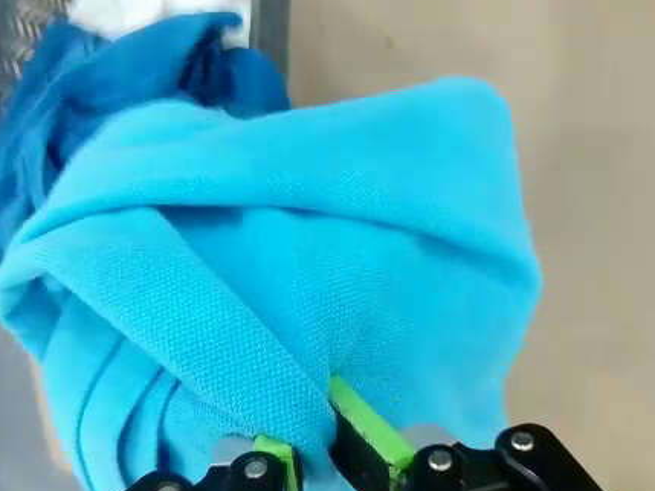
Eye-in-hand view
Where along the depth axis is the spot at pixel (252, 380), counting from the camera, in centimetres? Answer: 11.5
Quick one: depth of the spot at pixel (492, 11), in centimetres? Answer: 41.3
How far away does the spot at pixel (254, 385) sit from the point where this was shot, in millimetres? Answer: 115
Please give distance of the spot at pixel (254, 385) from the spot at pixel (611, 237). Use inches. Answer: 15.5
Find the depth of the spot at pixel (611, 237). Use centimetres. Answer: 41.8
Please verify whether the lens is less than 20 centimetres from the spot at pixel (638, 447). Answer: Nope
